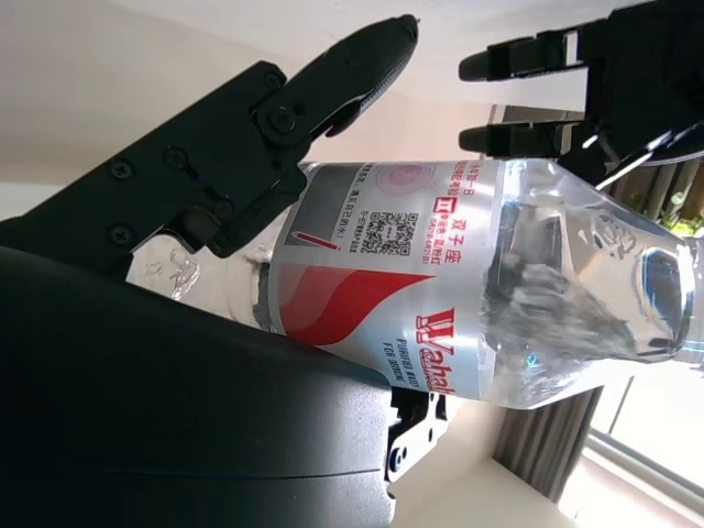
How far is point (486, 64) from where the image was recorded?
292mm

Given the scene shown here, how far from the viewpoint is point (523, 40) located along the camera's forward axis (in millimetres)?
270

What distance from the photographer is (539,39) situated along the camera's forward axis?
26.0 centimetres

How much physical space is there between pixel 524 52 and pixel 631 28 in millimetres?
68

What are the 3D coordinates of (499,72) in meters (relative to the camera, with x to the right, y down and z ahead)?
(0.093, -0.129, 0.287)

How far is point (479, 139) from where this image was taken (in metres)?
0.312

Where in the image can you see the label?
(385,286)

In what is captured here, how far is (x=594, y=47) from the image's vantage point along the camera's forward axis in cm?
22.6

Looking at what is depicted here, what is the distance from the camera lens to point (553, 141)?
0.889 ft

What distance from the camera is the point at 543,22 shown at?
28.0 cm

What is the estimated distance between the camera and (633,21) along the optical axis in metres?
0.211

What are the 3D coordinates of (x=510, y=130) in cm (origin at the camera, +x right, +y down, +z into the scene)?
(10.2, -9.2, 29.3)
